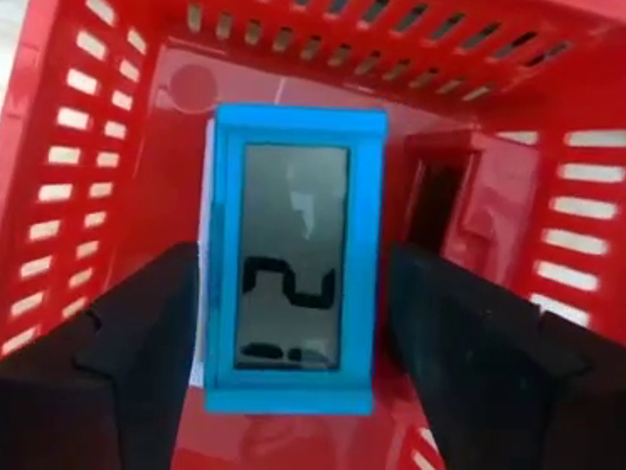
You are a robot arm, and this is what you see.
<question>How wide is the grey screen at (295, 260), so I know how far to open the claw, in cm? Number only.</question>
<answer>1.9</answer>
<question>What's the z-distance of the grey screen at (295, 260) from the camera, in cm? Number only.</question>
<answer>10.4</answer>
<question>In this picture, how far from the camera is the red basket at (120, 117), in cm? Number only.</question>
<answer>13.0</answer>
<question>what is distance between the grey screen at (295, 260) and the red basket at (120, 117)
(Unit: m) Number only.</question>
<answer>0.055</answer>
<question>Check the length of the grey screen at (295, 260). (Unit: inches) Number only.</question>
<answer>1.6</answer>
